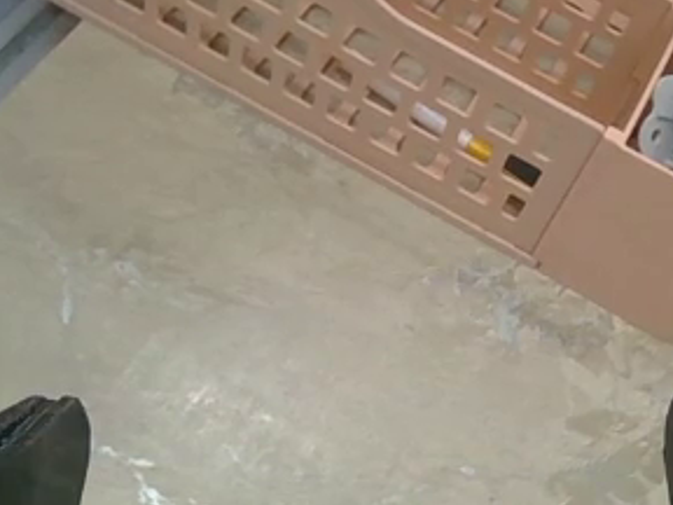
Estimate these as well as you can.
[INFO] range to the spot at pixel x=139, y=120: 42.5 cm
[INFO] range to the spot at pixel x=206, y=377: 37.1 cm
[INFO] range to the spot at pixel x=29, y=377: 36.2 cm
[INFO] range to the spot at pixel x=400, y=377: 38.1 cm
